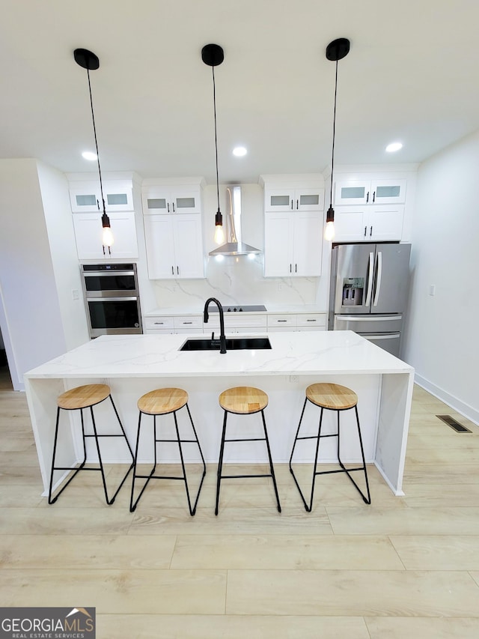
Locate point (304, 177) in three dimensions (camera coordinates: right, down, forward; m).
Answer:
(0.87, -1.89, 3.40)

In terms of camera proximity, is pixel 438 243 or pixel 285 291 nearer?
pixel 438 243

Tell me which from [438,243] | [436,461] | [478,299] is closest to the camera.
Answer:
[436,461]

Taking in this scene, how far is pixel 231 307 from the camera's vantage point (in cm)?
399

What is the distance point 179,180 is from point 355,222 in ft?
7.94

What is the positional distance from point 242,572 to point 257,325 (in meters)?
2.59

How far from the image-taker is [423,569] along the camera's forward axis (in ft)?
4.12

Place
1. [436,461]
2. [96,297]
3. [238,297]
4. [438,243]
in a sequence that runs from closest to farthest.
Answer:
[436,461] < [438,243] < [96,297] < [238,297]

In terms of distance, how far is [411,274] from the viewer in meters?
3.35

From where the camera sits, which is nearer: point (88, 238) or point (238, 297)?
point (88, 238)

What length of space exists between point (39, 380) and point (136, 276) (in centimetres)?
200

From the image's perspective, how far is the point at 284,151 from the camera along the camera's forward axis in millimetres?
2750

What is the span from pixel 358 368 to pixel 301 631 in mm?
1197

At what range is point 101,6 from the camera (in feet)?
3.93

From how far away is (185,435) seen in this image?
193 cm

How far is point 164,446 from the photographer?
77.2 inches

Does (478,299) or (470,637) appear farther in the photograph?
(478,299)

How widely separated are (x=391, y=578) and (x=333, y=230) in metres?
2.06

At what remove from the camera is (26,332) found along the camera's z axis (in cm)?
311

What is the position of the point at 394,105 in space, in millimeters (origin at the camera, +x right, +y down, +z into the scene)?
(1214, -1674, 1988)

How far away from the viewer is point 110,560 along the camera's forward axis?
4.32ft

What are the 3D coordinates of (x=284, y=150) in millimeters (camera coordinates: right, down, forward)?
(487, -1809, 2732)

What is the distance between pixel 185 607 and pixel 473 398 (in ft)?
9.65
